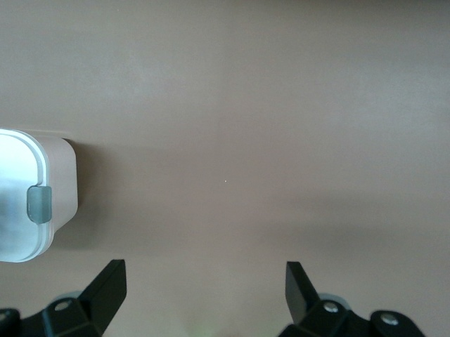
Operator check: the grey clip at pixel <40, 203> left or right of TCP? From what I can see, left.
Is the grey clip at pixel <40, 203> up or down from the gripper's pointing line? It's down.
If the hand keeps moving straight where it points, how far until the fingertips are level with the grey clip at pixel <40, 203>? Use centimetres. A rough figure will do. 30 centimetres in the pointing direction.
